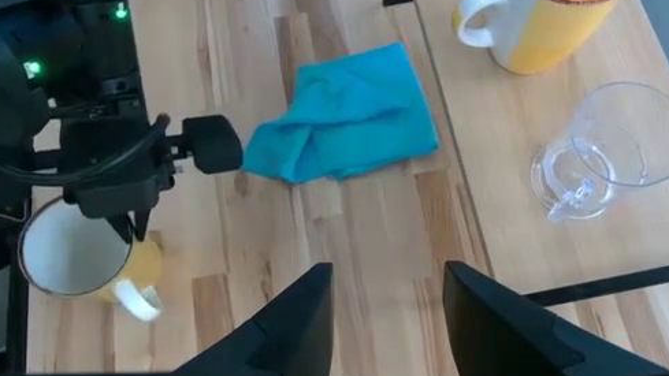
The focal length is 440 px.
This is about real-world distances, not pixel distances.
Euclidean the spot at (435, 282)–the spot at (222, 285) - 0.234 meters
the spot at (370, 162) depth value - 0.513 meters
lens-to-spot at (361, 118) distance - 0.522 meters
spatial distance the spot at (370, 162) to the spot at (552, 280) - 0.248 meters
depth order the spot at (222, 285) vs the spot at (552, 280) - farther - the spot at (222, 285)
